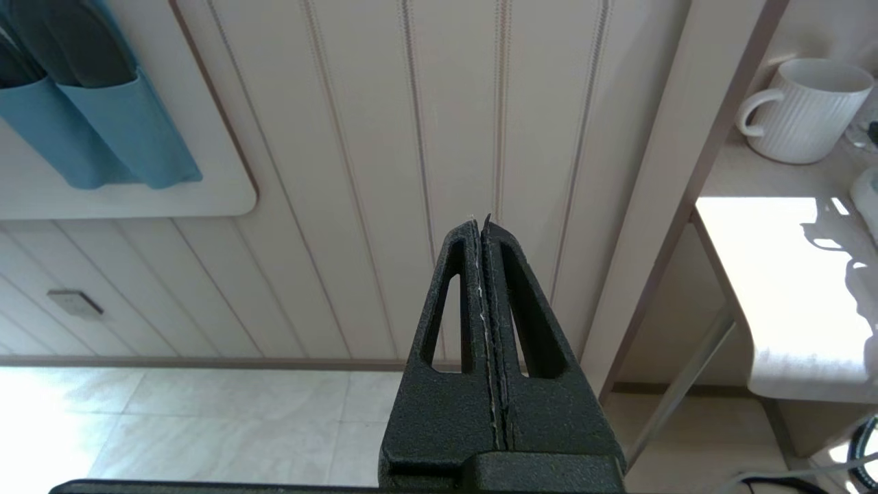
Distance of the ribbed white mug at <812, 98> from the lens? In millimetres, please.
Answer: Approx. 457 mm
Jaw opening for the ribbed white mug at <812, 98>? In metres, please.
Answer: Approx. 0.089 m
